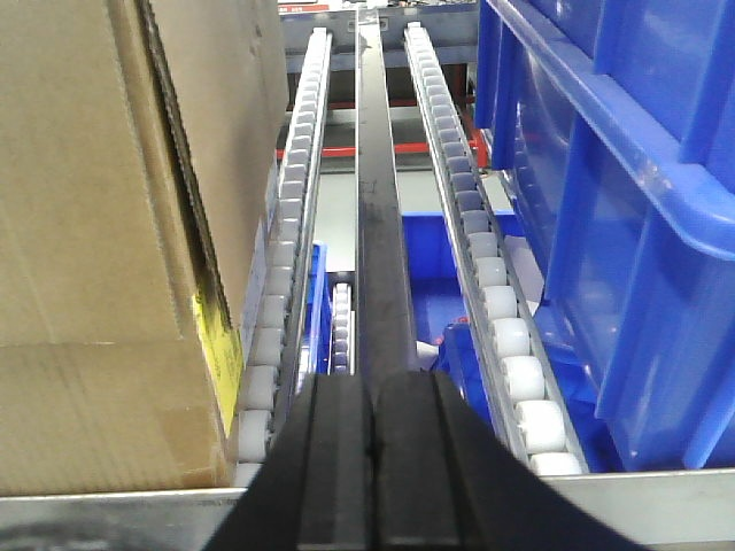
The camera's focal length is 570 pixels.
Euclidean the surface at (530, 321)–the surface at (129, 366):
26 cm
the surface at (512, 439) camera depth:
32 cm
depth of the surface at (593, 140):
31 cm
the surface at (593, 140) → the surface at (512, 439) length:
17 cm
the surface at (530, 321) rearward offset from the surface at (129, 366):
16 cm
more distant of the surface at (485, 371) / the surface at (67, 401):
The surface at (485, 371)
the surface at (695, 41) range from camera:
21 cm
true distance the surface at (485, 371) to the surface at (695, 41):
22 cm
